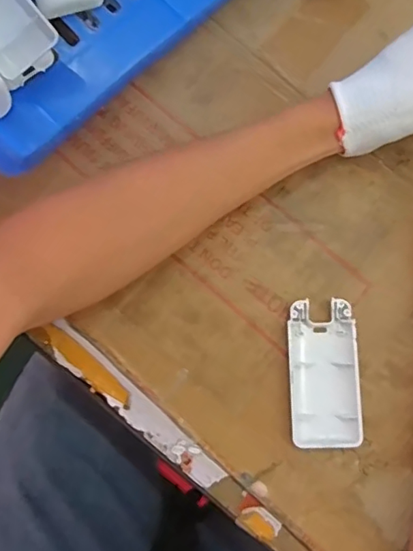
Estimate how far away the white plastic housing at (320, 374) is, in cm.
34.9
